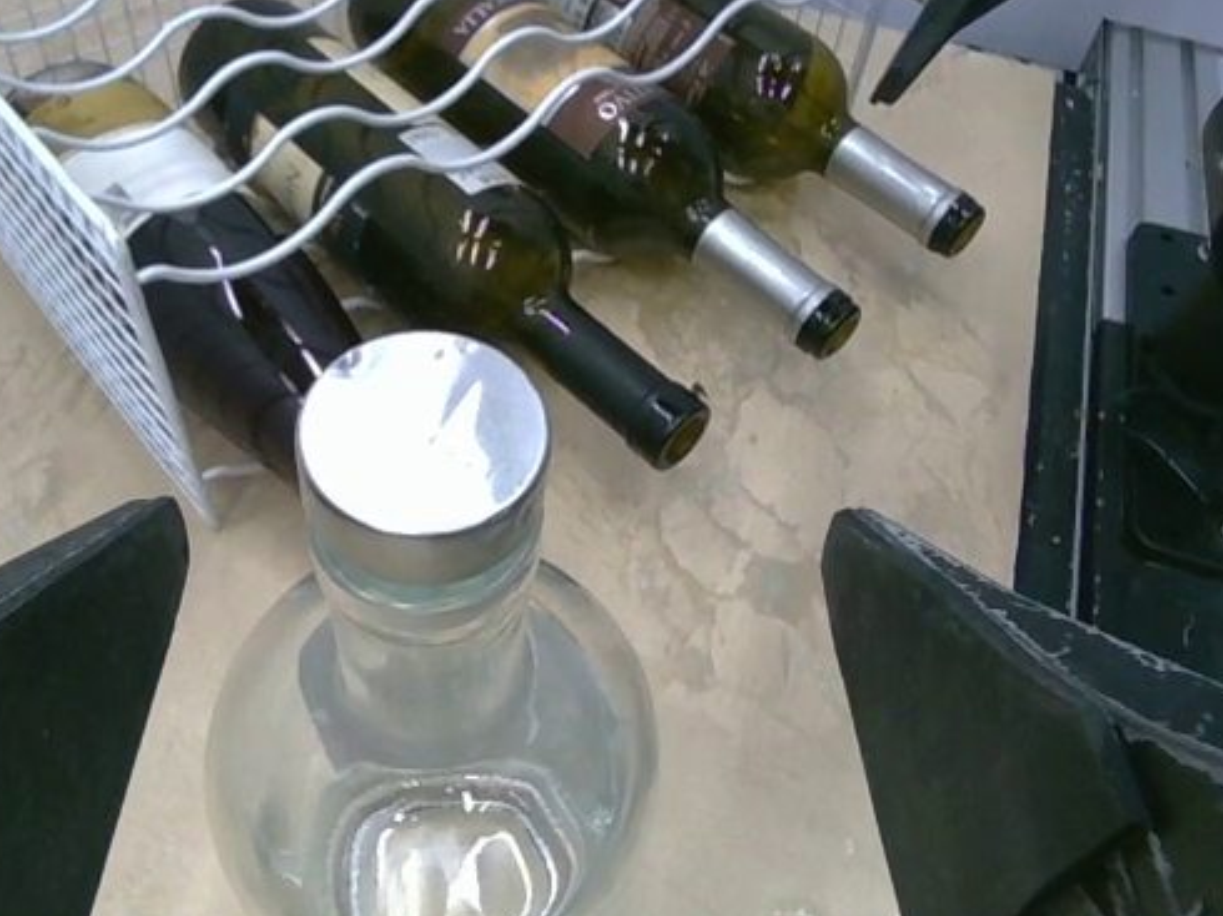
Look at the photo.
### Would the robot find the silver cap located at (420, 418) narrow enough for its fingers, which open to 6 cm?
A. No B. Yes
B

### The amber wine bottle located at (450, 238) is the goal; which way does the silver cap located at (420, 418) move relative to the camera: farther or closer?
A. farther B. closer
A

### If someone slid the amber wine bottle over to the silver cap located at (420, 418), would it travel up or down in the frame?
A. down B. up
A

